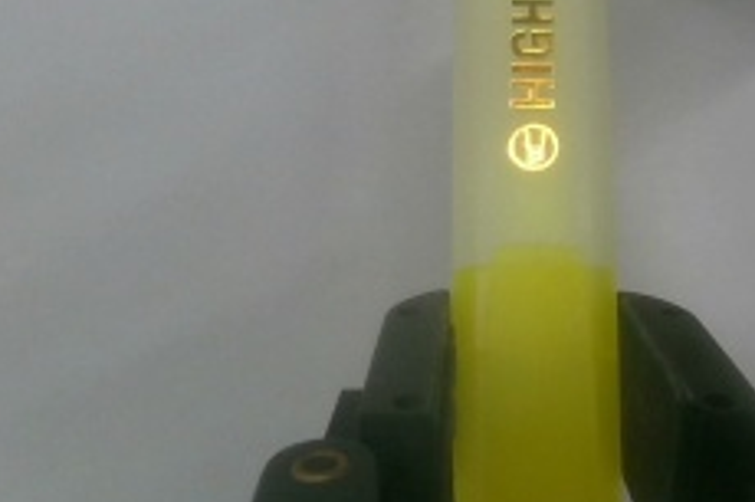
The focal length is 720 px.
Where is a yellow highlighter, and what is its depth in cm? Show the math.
Position in the image: (530, 152)
Edge pixels: (454, 232), (612, 232)
Size in pixels = 612 − 454 = 158 px
True size ≈ 1.9 cm
Depth = focal length × true size ÷ size in pixels = 720 × 1.9 ÷ 158 = 8.7 cm
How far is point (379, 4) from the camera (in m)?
0.17
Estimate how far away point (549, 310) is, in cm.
8.4
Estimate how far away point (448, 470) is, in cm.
7.6
